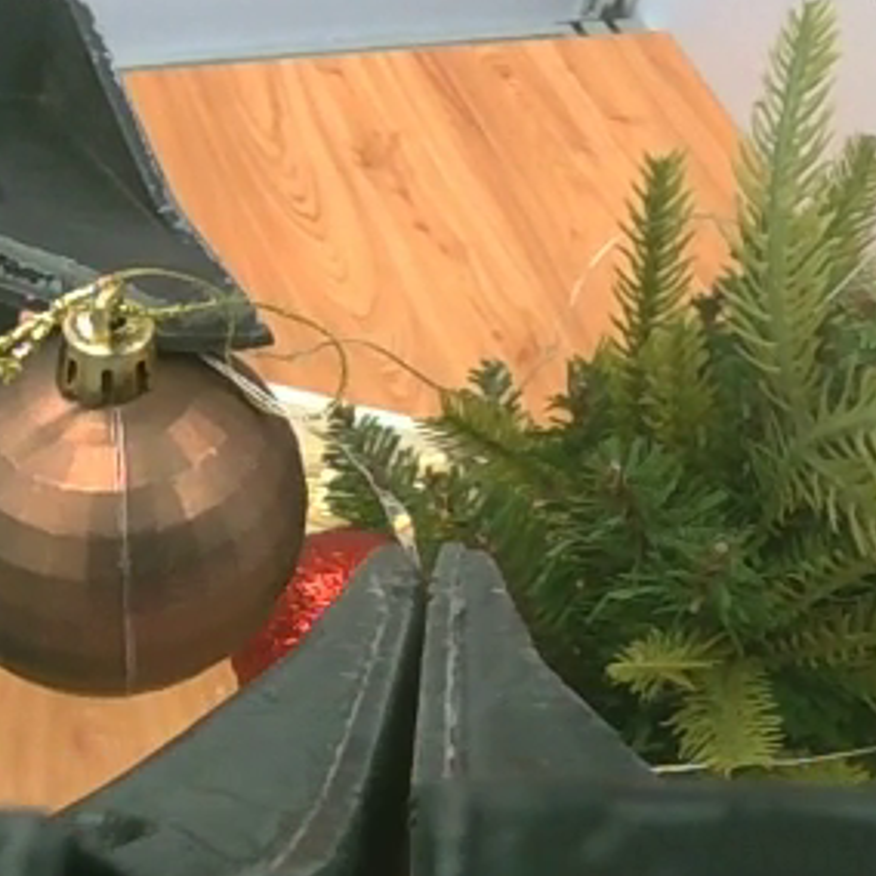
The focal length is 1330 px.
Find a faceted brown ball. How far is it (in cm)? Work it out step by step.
Position in the image: (106, 513)
Opposite edges: (100, 690), (121, 401)
Size in pixels = sqrt((121 - 100)**2 + (690 - 401)**2) = 290 px
True size ~ 3.4 cm
Depth = focal length * true size / size in pixels = 1330 * 3.4 / 290 = 15.6 cm
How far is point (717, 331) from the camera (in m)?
0.293
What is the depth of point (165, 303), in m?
0.153
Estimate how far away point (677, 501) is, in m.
0.277
